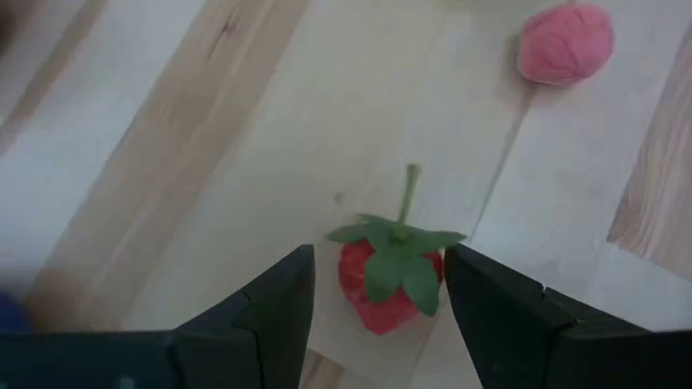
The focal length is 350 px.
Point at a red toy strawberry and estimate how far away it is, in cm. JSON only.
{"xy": [390, 263], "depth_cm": 10.2}
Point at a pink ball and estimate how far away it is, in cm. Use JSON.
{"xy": [568, 36], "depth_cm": 11.7}
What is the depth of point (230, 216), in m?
0.127
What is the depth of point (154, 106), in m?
0.134
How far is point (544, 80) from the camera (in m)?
0.127
